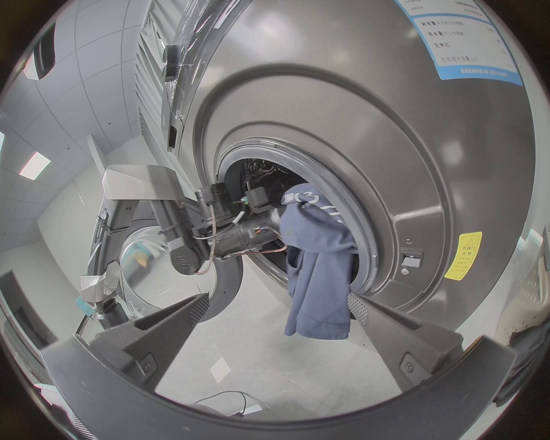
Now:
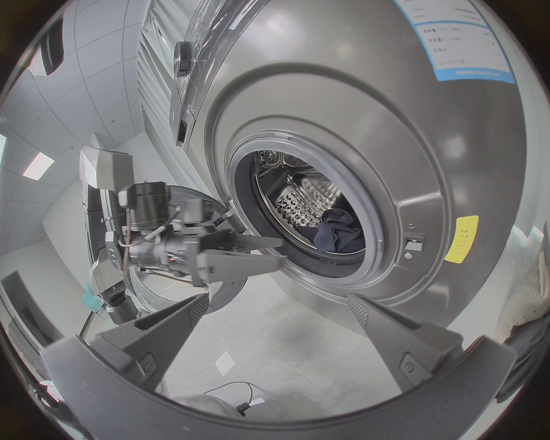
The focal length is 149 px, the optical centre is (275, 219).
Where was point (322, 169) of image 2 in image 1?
[310, 179]
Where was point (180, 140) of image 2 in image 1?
[170, 145]
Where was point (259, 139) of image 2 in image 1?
[246, 146]
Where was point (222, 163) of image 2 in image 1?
[211, 170]
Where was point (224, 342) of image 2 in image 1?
[217, 350]
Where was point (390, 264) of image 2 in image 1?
[386, 279]
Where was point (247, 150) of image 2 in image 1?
[234, 158]
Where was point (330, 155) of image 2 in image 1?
[319, 164]
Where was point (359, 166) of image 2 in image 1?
[352, 177]
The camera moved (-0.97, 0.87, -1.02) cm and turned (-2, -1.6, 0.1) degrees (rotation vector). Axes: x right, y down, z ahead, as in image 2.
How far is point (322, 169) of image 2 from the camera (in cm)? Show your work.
In image 1: (310, 179)
Lens distortion: small
Corrected for the turn = (310, 179) rotated by (2, 1.6, -0.1) degrees = (315, 173)
Disparity in x = 315 − 322 = -7 px, too small to triangulate
Depth by eye ≈ 14.0 cm
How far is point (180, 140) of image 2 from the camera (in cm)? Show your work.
In image 1: (170, 145)
Lens distortion: too large to triangulate
Depth by eye ≈ 32.8 cm
